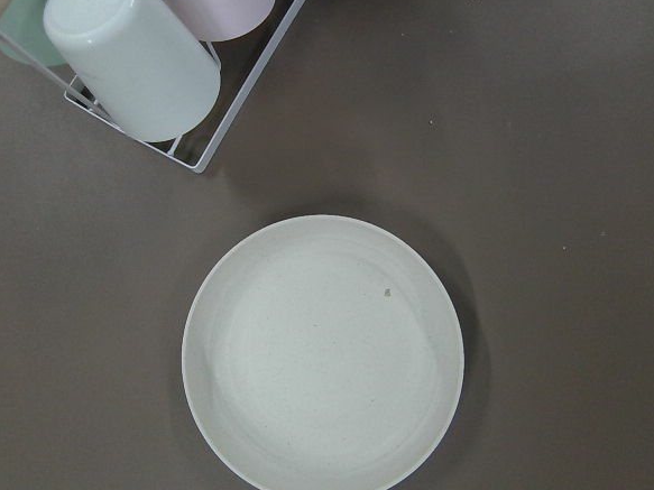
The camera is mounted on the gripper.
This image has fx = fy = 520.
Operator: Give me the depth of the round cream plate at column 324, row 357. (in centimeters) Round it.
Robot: 39 cm
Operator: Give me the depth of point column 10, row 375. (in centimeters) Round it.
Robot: 42 cm
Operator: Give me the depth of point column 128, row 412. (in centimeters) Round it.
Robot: 40 cm
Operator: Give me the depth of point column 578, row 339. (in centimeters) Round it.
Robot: 37 cm
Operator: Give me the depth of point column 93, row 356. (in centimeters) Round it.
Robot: 41 cm
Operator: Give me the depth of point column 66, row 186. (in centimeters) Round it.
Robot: 43 cm
